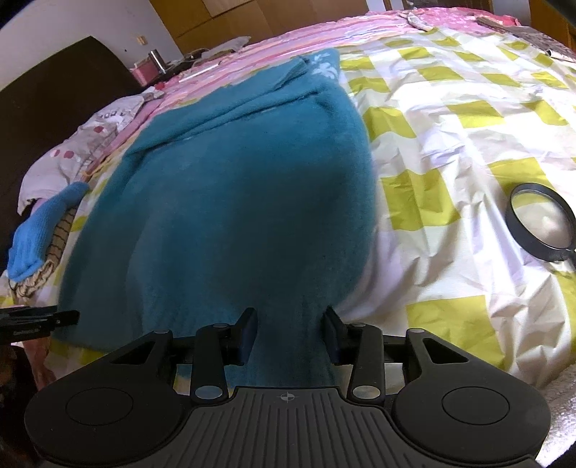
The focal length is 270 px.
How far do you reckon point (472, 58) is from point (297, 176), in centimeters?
About 41.8 cm
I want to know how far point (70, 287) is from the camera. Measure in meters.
About 0.273 m
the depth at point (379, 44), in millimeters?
About 430 mm
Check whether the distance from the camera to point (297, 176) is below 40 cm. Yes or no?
Yes
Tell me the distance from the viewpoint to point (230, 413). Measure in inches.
About 2.0 in
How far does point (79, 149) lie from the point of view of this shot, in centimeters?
About 59.8 cm
